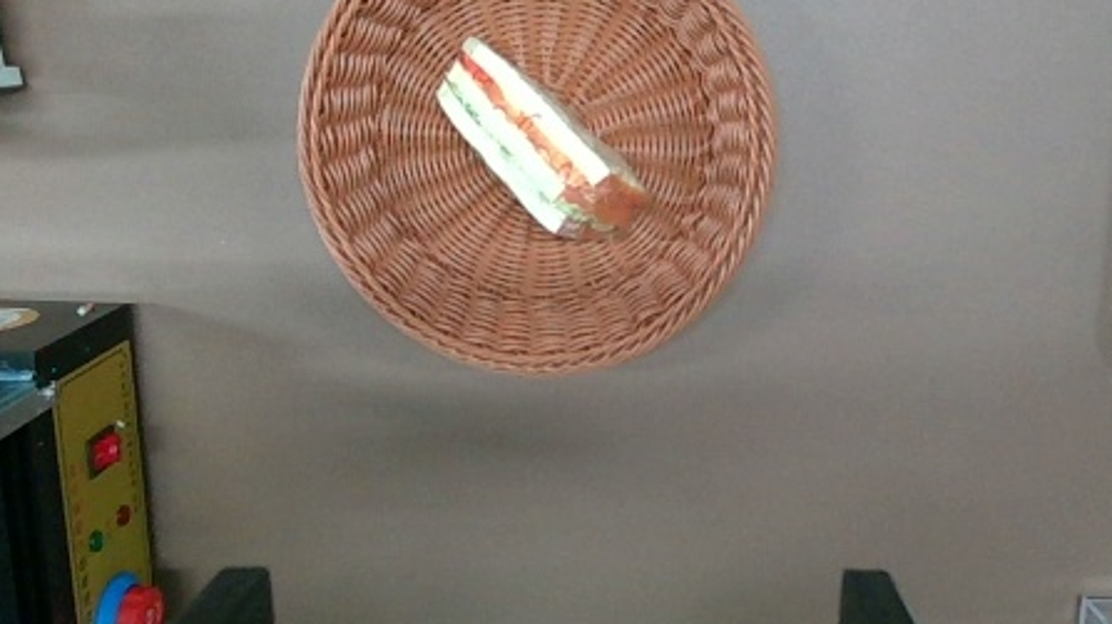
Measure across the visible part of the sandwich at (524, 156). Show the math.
Actual size ≈ 5.6 cm
Opposite edges: (500, 183), (566, 112)
Size in the image = sqrt((566 - 500)^2 + (183 - 112)^2) = 97 px
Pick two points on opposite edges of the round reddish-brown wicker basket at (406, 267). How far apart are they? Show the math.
Actual size ≈ 29.0 cm
Opposite edges: (299, 134), (774, 134)
Size in the image = 774 - 299 = 475 px
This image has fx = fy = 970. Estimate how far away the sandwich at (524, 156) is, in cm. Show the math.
Distance from the camera = focal length * actual size / size in the image = 970 * 5.6 / 97 = 56.0 cm
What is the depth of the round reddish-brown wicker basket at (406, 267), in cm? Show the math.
Distance from the camera = focal length * actual size / size in the image = 970 * 29.0 / 475 = 59.2 cm
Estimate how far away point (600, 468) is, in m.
0.699
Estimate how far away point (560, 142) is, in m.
0.539
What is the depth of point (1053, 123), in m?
0.649
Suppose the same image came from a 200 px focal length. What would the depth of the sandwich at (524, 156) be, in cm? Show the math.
Distance from the camera = focal length * actual size / size in the image = 200 * 5.6 / 97 = 11.5 cm
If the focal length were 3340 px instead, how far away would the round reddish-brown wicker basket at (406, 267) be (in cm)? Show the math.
Distance from the camera = focal length * actual size / size in the image = 3340 * 29.0 / 475 = 203.9 cm
